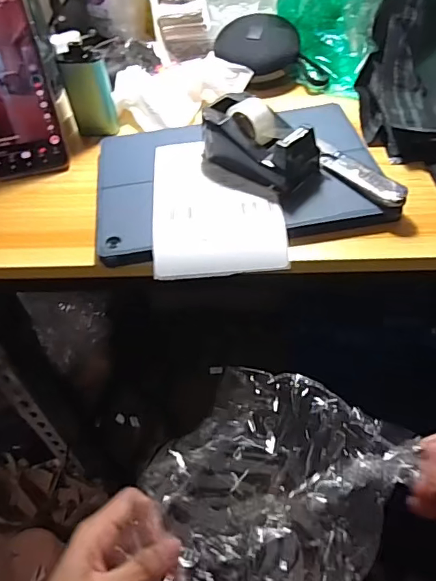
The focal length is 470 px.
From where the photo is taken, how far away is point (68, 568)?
334 mm

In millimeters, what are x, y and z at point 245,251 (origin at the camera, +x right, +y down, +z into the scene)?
(20, -31, 360)

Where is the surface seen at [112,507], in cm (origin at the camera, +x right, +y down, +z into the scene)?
(-7.5, 15.1, 35.7)

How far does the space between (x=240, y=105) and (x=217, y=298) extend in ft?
2.810

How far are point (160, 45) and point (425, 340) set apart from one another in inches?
21.52

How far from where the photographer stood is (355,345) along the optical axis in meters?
0.779

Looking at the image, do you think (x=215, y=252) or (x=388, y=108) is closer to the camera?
(x=215, y=252)

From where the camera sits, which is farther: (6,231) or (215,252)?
(6,231)

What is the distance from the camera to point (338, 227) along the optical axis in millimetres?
373

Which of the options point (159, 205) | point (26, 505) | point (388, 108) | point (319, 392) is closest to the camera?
point (319, 392)

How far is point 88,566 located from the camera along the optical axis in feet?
1.113

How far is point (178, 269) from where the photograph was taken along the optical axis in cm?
35.7

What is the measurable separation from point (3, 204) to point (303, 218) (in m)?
0.268

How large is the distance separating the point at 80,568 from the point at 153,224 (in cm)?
24.0

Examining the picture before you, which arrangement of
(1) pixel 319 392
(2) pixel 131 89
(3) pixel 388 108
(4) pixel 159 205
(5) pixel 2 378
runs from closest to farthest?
1. (1) pixel 319 392
2. (4) pixel 159 205
3. (3) pixel 388 108
4. (2) pixel 131 89
5. (5) pixel 2 378

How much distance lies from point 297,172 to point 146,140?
16.0 centimetres

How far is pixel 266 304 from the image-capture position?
124.0 centimetres

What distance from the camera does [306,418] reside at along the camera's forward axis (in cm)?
32.6

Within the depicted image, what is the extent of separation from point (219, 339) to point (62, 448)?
0.500 meters

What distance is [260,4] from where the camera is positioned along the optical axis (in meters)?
0.524

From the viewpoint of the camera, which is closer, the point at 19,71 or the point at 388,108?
the point at 19,71

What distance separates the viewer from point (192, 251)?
14.14 inches

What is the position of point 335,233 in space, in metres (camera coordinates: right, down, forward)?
(0.091, -0.046, 0.372)
